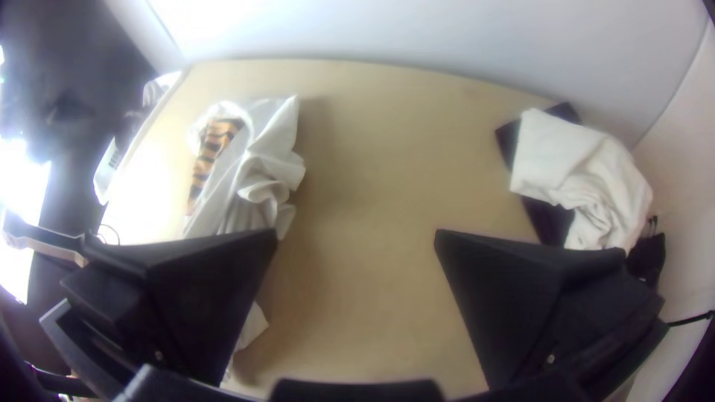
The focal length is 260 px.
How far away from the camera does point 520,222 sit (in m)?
0.313

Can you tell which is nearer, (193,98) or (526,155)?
(526,155)

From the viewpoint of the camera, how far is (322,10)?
0.557 m

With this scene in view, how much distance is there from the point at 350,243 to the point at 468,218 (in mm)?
172

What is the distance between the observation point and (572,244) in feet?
0.799

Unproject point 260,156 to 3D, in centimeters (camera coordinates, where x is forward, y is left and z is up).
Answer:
(35.4, 14.2, 2.1)

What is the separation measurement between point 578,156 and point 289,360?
48.0cm

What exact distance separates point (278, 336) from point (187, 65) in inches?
52.56

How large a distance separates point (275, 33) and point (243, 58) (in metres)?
0.247

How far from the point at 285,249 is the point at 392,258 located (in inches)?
6.25

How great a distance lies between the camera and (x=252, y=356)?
0.284 metres

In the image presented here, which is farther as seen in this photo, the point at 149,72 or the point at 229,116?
the point at 149,72

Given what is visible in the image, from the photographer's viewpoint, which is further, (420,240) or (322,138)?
(322,138)

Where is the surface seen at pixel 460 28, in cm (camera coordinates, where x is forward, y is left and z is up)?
(46.6, -22.4, 31.2)

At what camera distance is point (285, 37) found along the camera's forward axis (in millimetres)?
687

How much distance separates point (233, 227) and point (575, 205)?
1.546ft

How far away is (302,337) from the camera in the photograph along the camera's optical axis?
0.964 ft

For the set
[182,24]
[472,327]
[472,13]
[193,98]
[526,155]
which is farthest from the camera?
[182,24]

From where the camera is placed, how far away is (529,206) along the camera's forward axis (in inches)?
12.38

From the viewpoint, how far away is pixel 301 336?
0.294 metres

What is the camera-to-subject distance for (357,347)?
278 millimetres

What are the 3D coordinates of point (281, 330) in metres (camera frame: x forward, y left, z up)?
(0.302, 0.109, -0.229)

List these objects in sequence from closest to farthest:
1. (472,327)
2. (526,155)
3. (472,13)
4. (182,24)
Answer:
1. (472,327)
2. (526,155)
3. (472,13)
4. (182,24)
